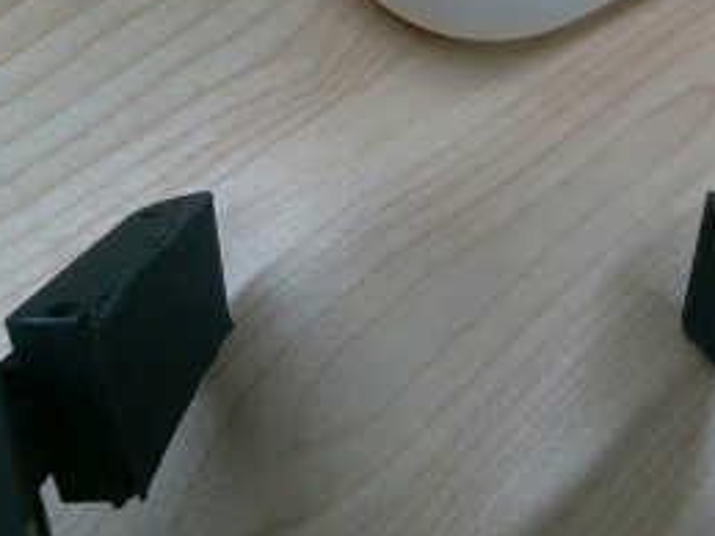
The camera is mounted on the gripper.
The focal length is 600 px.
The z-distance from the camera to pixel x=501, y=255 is 10.7 cm.
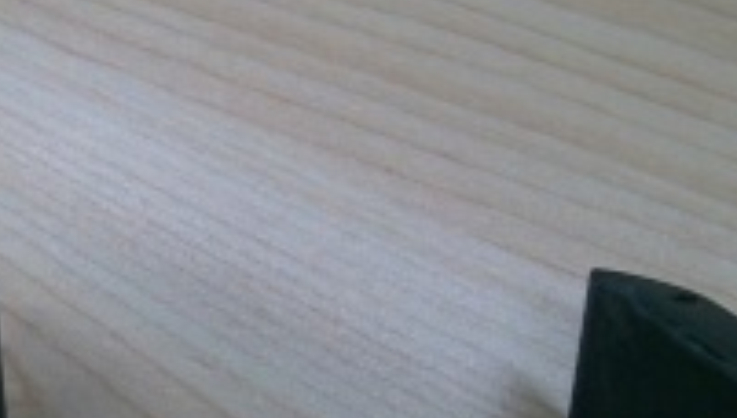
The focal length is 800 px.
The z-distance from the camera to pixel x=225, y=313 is 11.3 cm.
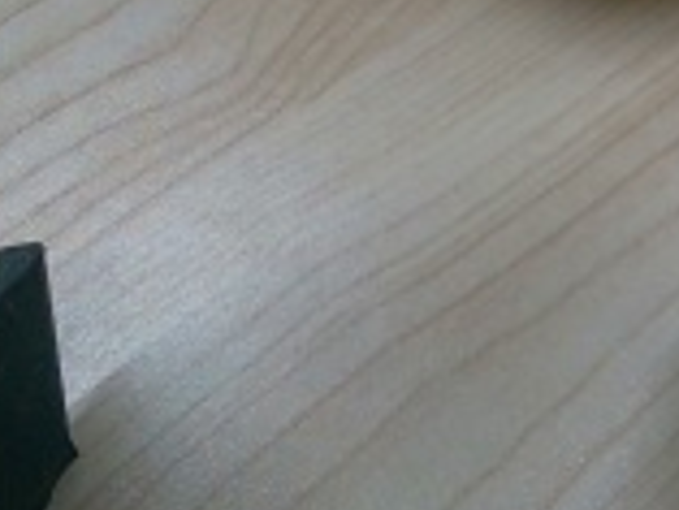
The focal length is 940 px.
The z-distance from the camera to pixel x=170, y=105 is 12.5 cm.
